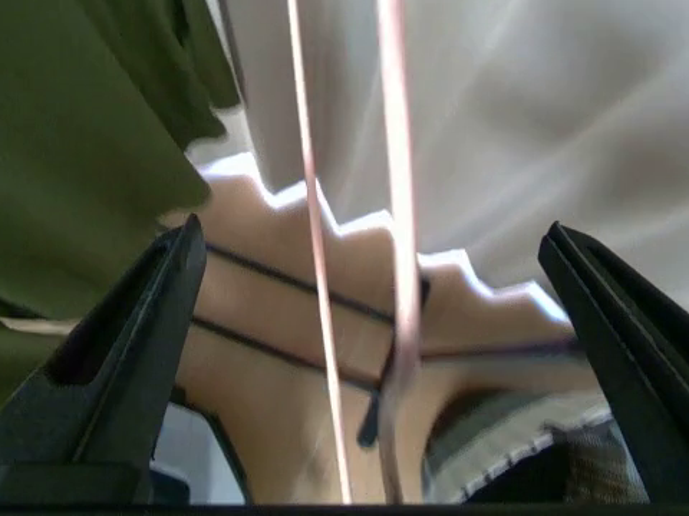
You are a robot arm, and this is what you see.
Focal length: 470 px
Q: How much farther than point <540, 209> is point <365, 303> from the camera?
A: around 33.2 centimetres
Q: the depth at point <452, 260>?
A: around 101.0 centimetres
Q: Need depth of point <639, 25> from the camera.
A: around 35.6 centimetres
